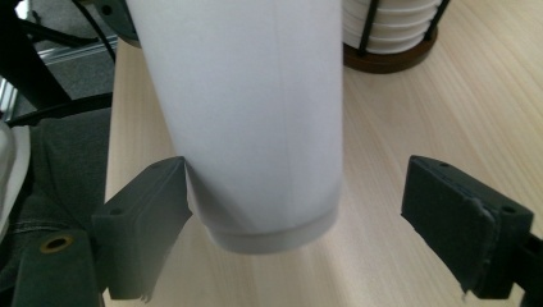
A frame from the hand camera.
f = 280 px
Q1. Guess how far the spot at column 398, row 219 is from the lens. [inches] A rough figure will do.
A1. 8 in

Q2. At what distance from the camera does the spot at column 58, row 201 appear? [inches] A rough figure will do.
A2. 12 in

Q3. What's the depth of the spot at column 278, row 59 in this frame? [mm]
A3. 90 mm

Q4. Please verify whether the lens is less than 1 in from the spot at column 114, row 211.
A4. no

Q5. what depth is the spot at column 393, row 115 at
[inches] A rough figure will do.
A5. 9 in

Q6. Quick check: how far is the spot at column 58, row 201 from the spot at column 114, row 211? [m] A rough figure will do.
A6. 0.33 m

